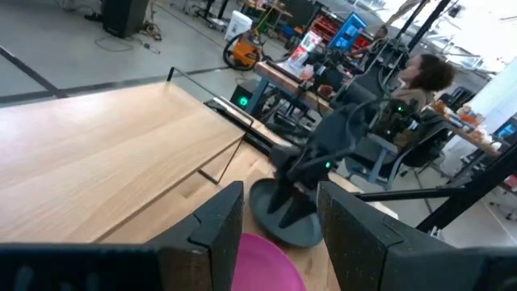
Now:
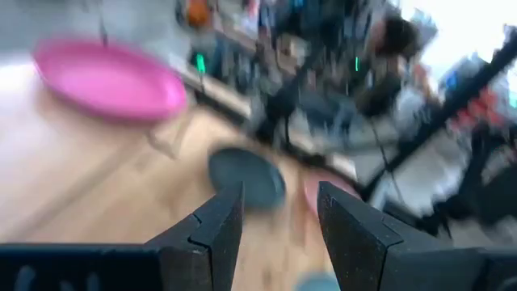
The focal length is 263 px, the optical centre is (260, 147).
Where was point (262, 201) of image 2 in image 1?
[299, 239]
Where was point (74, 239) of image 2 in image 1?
hidden
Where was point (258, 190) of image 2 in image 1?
[295, 227]
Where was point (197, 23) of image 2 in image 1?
[242, 64]
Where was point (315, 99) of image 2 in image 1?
[354, 140]
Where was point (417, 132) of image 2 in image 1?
[467, 178]
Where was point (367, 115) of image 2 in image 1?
[410, 160]
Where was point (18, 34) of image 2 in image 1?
[94, 70]
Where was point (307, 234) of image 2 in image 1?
hidden
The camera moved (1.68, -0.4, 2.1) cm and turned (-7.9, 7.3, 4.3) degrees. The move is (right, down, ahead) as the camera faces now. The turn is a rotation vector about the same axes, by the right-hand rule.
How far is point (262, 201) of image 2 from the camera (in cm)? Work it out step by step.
Match in image 1: (299, 239)
Lens distortion: small
Corrected for the turn = (299, 239) rotated by (7.9, -7.3, -4.3) degrees = (270, 197)
Parallax in x = 270 − 262 = 8 px, too small to triangulate
Depth ≈ 57.6 cm
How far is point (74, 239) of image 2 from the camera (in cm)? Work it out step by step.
Match in image 1: hidden, so can't triangulate
Depth ≈ 35.6 cm
